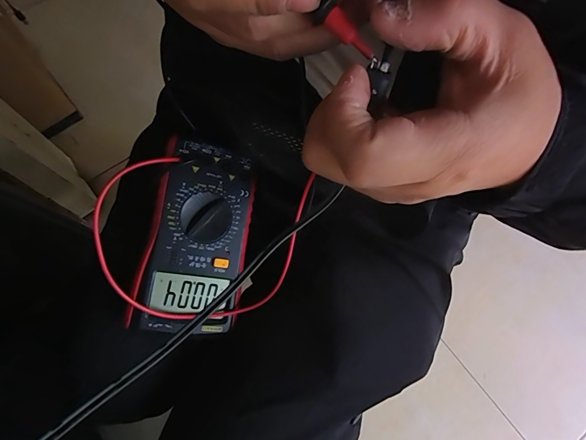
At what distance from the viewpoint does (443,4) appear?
12.3 cm

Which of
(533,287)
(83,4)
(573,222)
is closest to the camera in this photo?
(573,222)

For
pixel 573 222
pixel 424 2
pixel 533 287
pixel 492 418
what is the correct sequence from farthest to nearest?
pixel 533 287 > pixel 492 418 > pixel 573 222 > pixel 424 2

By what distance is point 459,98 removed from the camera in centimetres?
13.4

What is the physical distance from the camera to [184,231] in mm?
294

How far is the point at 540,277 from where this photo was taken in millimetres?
872

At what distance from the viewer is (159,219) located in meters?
0.287

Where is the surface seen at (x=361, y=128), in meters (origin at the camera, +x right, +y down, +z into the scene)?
(0.024, -0.032, 0.126)

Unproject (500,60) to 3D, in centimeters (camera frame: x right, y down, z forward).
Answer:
(7.7, -5.9, 13.2)

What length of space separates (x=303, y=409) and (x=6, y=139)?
60.3cm

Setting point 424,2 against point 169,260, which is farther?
point 169,260

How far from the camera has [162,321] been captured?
0.933 feet

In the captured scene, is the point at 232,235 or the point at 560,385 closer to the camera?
the point at 232,235

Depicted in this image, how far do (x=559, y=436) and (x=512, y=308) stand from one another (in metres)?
0.275

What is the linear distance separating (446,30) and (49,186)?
0.772m

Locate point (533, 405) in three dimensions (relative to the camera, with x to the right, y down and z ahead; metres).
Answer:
(0.534, 0.413, 0.798)

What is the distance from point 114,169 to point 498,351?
1.026 metres

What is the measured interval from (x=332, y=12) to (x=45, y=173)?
71.6 centimetres

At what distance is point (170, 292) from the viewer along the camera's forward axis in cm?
29.1

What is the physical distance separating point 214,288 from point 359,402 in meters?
0.149

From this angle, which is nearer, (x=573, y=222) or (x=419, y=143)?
(x=419, y=143)

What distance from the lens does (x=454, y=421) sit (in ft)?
2.600

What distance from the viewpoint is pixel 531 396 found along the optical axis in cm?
80.6
